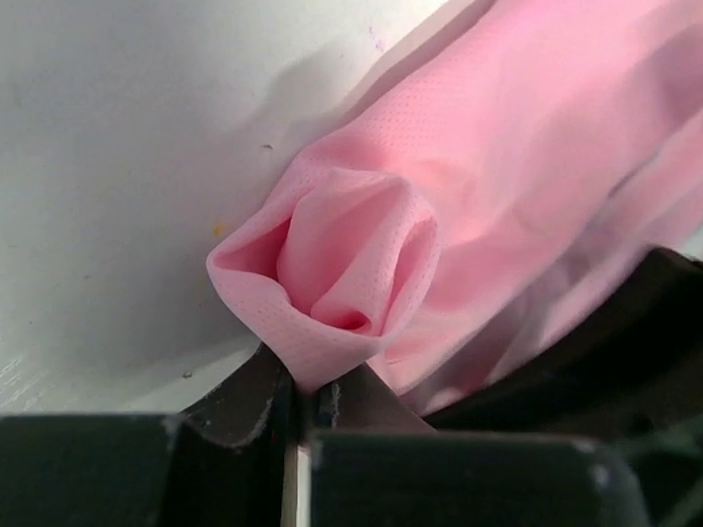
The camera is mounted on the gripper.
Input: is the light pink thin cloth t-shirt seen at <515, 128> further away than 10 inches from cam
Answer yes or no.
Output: No.
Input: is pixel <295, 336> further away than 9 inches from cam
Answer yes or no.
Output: No.
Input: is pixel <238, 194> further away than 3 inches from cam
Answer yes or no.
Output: Yes.
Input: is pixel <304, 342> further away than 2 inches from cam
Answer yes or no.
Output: Yes.
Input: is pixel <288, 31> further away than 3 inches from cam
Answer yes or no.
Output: Yes.
